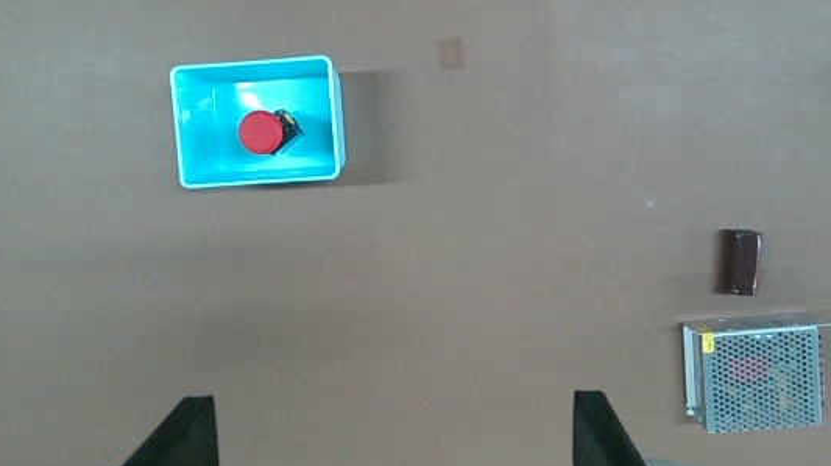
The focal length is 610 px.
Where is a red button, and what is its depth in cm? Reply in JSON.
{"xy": [261, 133], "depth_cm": 52.3}
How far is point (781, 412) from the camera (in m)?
0.571
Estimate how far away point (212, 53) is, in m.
0.597
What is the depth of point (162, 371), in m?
0.620
